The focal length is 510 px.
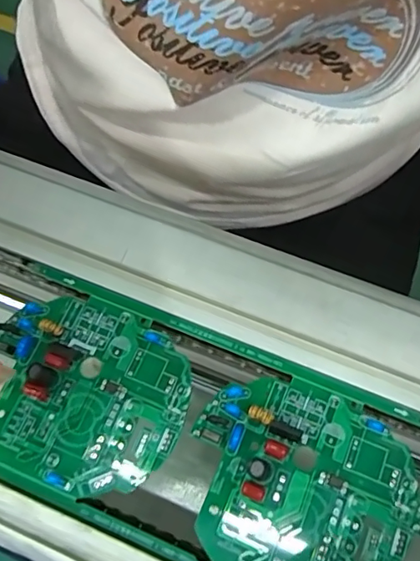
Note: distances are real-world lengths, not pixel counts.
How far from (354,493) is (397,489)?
1.8 centimetres

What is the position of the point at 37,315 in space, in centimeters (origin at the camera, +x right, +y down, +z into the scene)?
(-8.4, 1.7, 25.2)

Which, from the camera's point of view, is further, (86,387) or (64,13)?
(64,13)

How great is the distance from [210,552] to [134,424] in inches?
2.44

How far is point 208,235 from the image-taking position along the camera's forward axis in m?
0.249

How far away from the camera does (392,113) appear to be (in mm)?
223

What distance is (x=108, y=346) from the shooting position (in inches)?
9.64

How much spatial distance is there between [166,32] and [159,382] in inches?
6.36

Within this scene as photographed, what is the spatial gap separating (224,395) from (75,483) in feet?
0.244

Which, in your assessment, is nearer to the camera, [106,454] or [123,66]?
[106,454]

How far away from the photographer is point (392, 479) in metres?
0.216

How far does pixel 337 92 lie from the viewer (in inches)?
9.72

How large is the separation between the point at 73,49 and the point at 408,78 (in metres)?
0.206

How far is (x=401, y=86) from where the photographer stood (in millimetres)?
218

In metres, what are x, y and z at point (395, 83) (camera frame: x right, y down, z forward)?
(0.081, -0.087, 0.221)

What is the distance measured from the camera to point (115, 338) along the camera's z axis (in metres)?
0.246

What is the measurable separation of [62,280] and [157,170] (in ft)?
0.431

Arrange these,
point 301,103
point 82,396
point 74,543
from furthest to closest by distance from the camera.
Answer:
point 301,103
point 82,396
point 74,543

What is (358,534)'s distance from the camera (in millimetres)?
209

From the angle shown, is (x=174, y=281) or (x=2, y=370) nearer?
(x=2, y=370)

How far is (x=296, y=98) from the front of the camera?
0.263 m

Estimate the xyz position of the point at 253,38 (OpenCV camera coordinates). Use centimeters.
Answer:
(1.8, -10.0, 21.2)

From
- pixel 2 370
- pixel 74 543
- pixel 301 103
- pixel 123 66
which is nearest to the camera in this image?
pixel 2 370
